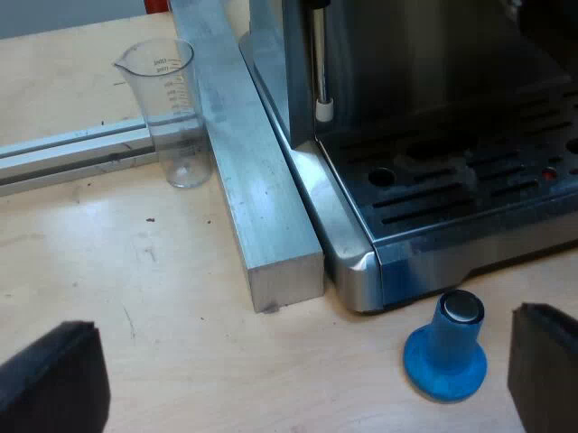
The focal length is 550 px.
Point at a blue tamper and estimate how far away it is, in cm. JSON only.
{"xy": [444, 358], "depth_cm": 32.0}
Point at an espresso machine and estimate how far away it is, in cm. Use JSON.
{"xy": [422, 115], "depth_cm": 43.2}
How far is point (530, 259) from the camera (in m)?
0.405
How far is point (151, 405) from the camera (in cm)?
34.3
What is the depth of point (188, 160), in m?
0.451
